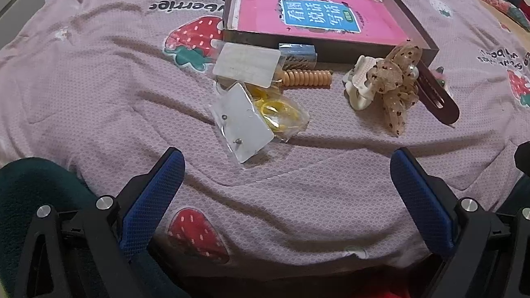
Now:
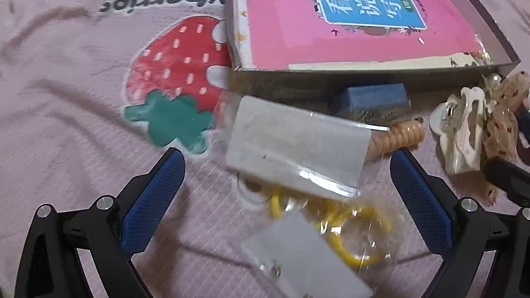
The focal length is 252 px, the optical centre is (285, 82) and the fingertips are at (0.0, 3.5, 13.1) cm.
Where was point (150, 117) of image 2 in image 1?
[177, 53]
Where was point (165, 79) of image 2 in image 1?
[187, 42]
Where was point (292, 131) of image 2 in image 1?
[246, 55]
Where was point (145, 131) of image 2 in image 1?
[174, 58]
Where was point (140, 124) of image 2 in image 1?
[172, 54]
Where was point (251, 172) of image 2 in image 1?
[224, 76]
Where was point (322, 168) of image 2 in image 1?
[257, 71]
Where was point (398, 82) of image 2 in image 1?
[311, 44]
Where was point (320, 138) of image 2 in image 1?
[258, 57]
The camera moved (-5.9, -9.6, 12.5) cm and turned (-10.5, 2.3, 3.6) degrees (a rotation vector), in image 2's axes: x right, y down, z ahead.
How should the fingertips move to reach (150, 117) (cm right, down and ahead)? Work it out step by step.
Same point in image 1: (177, 53)
Lens distortion: noticeable, but triangulation still works here
Corrected for the turn = (177, 53) rotated by (10.5, -2.3, -3.6) degrees = (157, 11)
Parallax in y = 11 − 117 = -106 px
Pixels from centre = 11 − 82 = -71 px
Depth = (focal length × move down − pixels from centre × move ahead) / parallax = (252 × (-9.6) − (-71) × 12.5) / (-106) = (-2419.2 − (-887.5)) / (-106) = -1531.7 / (-106) = 14.5 cm
Right of the camera ≈ -8.8 cm
Down from the camera ≈ 2.3 cm
Offset = (right, down, depth) − fingertips = (-8.8, 2.3, 14.5) − (0.0, 3.5, 13.1) = (-8.8, -1.2, 1.4) cm
Between the fingers? no
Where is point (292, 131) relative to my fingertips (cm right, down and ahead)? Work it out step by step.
Same point in image 1: (246, 55)
Lens distortion: small
Corrected for the turn = (246, 55) rotated by (10.5, -2.3, -3.6) degrees = (231, 9)
Parallax in y = 9 − 131 = -122 px
Pixels from centre = 9 − 82 = -73 px
Depth = (focal length × move down − pixels from centre × move ahead) / parallax = (252 × (-9.6) − (-73) × 12.5) / (-122) = (-2419.2 − (-912.5)) / (-122) = -1506.7 / (-122) = 12.3 cm
Right of the camera = (x − centre x) × depth / focal length = (292 − 285) × 12.3 / 252 = 0.3 cm
Down from the camera = (y − centre y) × depth / focal length = (131 − 82) × 12.3 / 252 = 2.4 cm
Offset = (right, down, depth) − fingertips = (0.3, 2.4, 12.3) − (0.0, 3.5, 13.1) = (0.3, -1.1, -0.8) cm
Between the fingers? maybe
